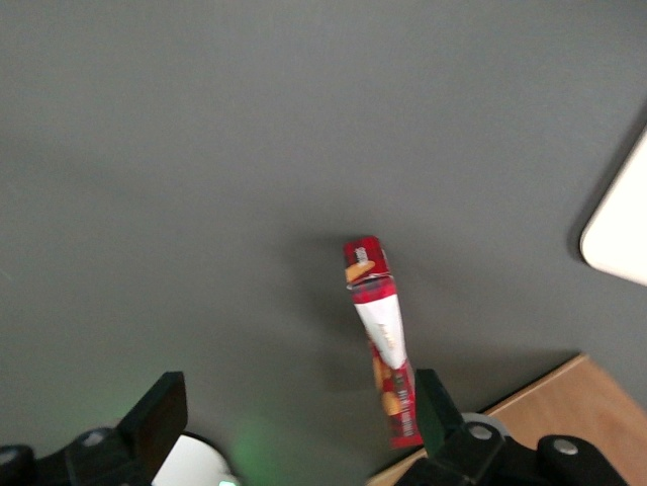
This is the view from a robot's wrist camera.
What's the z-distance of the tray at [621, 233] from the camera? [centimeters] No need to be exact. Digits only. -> 42
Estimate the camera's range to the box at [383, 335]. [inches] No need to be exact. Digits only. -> 14
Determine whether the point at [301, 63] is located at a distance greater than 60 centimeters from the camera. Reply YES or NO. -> NO
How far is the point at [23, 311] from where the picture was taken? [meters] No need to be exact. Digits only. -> 0.49
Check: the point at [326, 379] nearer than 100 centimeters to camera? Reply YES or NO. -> YES
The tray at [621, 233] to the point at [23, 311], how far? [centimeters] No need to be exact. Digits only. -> 71
